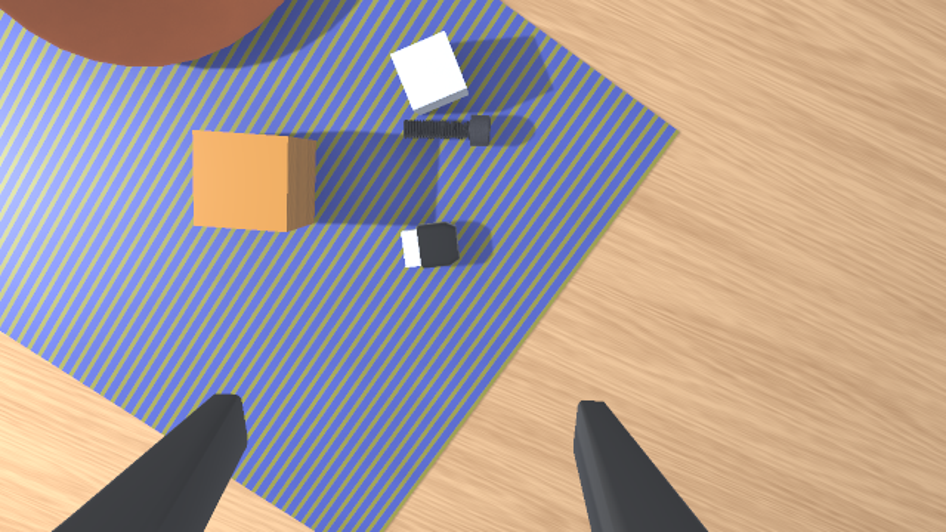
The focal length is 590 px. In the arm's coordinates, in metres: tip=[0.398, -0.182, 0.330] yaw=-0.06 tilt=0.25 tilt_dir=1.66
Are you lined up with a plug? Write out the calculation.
Plug: at (430, 246)
Going straight down, the gripper lands at: (462, 258)
Gap right in the image ≈ -0.019 m
Gap up in the image ≈ 0.010 m
Image right, in the arm's axes = (cos(yaw), sin(yaw)) = (cos(-0.06), sin(-0.06)) = (0.998, -0.060)
Image up, in the arm's axes = (-sin(yaw), cos(yaw)) = (0.060, 0.998)
Move = gap right * image right + gap up * image up = -0.019 * (0.998, -0.060) + 0.010 * (0.060, 0.998) = (-0.018, 0.011) m
Goal = tip + move = (0.398, -0.182) + (-0.018, 0.011) = (0.380, -0.171) m
Length of the move = sqrt((-0.018)^2 + 0.011^2) = 0.021 m
Lined up (within 0.02 m)? 0.021 >= 0.02, so no
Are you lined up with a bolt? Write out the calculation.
Bolt: at (451, 130)
Going straight down, the gripper lands at: (462, 258)
Gap right in the image ≈ -0.008 m
Gap up in the image ≈ 0.080 m
Image right, in the arm's axes = (cos(yaw), sin(yaw)) = (cos(-0.06), sin(-0.06)) = (0.998, -0.060)
Image up, in the arm's axes = (-sin(yaw), cos(yaw)) = (0.060, 0.998)
Move = gap right * image right + gap up * image up = -0.008 * (0.998, -0.060) + 0.080 * (0.060, 0.998) = (-0.003, 0.080) m
Goal = tip + move = (0.398, -0.182) + (-0.003, 0.080) = (0.395, -0.102) m
Length of the move = sqrt((-0.003)^2 + 0.080^2) = 0.080 m
Lined up (within 0.02 m)? 0.080 >= 0.02, so no
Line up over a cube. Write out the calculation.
Cube: at (253, 181)
Going straight down, the gripper lands at: (462, 258)
Gap right in the image ≈ -0.113 m
Gap up in the image ≈ 0.048 m
Image right, in the arm's axes = (cos(yaw), sin(yaw)) = (cos(-0.06), sin(-0.06)) = (0.998, -0.060)
Image up, in the arm's axes = (-sin(yaw), cos(yaw)) = (0.060, 0.998)
Move = gap right * image right + gap up * image up = -0.113 * (0.998, -0.060) + 0.048 * (0.060, 0.998) = (-0.110, 0.055) m
Goal = tip + move = (0.398, -0.182) + (-0.110, 0.055) = (0.288, -0.127) m
Length of the move = sqrt((-0.110)^2 + 0.055^2) = 0.123 m
Lined up before the move (within 0.02 m)? 0.123 >= 0.02, so no
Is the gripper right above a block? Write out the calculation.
Block: at (429, 74)
Going straight down, the gripper lands at: (462, 258)
Gap right in the image ≈ -0.020 m
Gap up in the image ≈ 0.109 m
Image right, in the arm's axes = (cos(yaw), sin(yaw)) = (cos(-0.06), sin(-0.06)) = (0.998, -0.060)
Image up, in the arm's axes = (-sin(yaw), cos(yaw)) = (0.060, 0.998)
Move = gap right * image right + gap up * image up = -0.020 * (0.998, -0.060) + 0.109 * (0.060, 0.998) = (-0.013, 0.110) m
Goal = tip + move = (0.398, -0.182) + (-0.013, 0.110) = (0.385, -0.072) m
Length of the move = sqrt((-0.013)^2 + 0.110^2) = 0.111 m
Lined up (within 0.02 m)? 0.111 >= 0.02, so no
